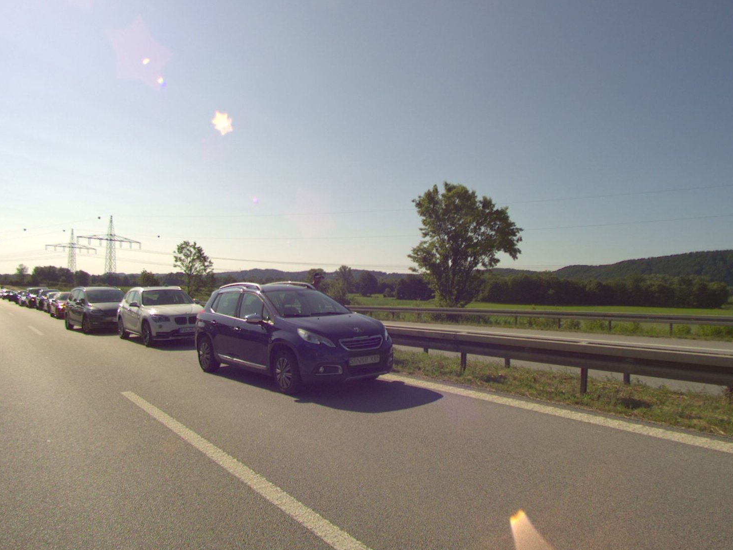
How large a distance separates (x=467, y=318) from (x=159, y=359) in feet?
69.7

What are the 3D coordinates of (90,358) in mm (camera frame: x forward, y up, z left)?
(10719, -1812, 6161)

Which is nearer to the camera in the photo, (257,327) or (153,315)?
(257,327)

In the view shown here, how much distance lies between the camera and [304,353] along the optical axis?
6526 millimetres

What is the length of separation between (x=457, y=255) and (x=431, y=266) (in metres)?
1.96

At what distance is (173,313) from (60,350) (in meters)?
3.07

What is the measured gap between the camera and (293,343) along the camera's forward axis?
664cm

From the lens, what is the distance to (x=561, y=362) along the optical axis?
6.64 m

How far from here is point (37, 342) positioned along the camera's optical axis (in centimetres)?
1453

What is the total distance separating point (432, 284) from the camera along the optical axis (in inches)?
1266

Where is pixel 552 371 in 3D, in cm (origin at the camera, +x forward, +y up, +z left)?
(914, -165, -325)

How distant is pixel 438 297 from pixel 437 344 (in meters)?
24.0

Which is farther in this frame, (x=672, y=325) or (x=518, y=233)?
(x=518, y=233)

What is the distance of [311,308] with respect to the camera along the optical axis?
883cm

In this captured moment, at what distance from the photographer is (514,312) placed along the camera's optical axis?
2264cm

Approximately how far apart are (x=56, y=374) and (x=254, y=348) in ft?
13.4

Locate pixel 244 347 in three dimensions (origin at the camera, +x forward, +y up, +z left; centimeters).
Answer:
(760, -109, 189)

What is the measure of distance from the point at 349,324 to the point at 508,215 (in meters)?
25.5

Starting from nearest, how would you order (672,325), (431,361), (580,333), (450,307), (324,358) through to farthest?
(324,358) < (431,361) < (672,325) < (580,333) < (450,307)

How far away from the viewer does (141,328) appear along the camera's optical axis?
12.8 meters

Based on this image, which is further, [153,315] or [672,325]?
[672,325]

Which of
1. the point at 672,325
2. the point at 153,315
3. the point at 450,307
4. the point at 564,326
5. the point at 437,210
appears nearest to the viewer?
the point at 153,315

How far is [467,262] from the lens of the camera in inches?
1228
